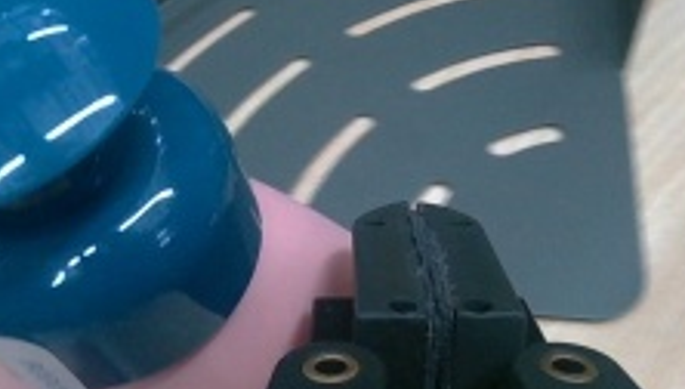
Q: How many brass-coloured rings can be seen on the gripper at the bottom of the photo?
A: There are two brass-coloured rings.
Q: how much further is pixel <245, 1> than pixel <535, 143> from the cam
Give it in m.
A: 0.059
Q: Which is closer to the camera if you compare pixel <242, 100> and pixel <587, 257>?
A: pixel <587, 257>
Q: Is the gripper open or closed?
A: It is closed.
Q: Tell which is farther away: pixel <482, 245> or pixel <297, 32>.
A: pixel <297, 32>
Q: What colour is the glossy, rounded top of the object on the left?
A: Blue.
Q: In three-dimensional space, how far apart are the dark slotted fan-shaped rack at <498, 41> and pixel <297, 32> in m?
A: 0.080
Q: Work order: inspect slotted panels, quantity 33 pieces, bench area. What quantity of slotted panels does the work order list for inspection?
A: The work order lists 33 pieces.
